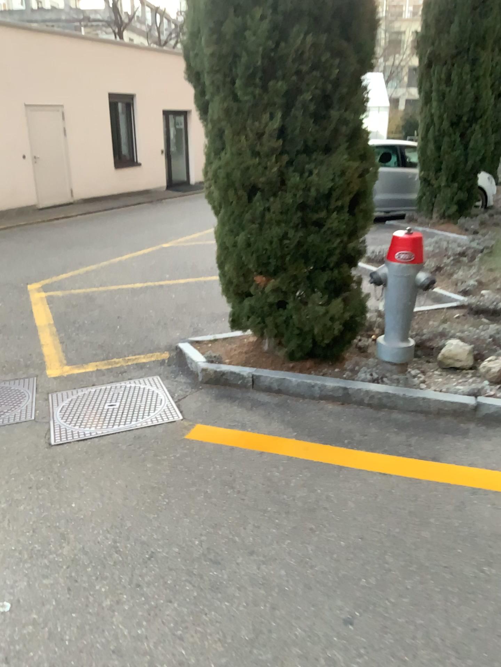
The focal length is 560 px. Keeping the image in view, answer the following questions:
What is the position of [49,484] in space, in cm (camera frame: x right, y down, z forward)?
(-89, 71, 248)

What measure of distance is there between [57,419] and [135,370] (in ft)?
2.55

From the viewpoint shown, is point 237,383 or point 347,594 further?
point 237,383

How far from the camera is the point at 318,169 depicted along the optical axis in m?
2.99

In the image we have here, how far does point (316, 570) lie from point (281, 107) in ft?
7.22

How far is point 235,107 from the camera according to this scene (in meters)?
2.92

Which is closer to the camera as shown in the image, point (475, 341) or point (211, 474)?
point (211, 474)

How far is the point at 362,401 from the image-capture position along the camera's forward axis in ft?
10.0

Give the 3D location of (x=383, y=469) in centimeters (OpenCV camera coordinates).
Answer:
(59, 63, 246)

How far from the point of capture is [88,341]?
436 centimetres

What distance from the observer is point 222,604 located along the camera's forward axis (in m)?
1.81

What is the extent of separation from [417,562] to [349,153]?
211 centimetres

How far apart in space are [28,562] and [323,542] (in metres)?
1.08

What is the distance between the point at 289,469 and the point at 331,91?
1933 millimetres

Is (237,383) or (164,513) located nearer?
(164,513)

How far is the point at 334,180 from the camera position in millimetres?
3041

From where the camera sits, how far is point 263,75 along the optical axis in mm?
2838

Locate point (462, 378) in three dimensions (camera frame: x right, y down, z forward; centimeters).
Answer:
(124, 30, 324)

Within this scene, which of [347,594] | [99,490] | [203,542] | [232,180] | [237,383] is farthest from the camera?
[237,383]

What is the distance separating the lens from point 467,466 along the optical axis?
8.07 feet

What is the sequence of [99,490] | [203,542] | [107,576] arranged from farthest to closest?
[99,490] > [203,542] > [107,576]

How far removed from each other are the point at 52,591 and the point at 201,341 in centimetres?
226

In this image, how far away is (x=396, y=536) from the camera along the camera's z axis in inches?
81.7
